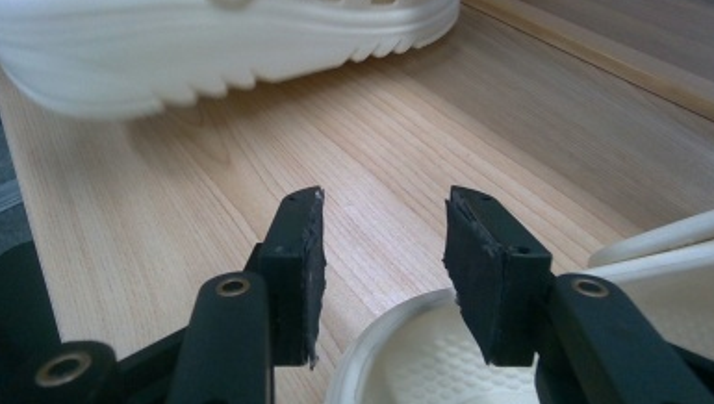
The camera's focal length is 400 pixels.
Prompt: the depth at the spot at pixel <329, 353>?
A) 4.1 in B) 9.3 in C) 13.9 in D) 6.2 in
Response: D)

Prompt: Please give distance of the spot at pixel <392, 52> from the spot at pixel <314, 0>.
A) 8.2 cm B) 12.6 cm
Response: A)

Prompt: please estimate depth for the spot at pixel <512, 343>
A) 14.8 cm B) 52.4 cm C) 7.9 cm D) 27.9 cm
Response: C)

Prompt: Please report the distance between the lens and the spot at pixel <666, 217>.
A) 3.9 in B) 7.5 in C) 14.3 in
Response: B)

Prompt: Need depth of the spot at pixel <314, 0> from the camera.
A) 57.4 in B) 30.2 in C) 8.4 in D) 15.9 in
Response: C)

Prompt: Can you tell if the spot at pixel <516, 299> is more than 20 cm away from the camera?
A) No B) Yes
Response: A)

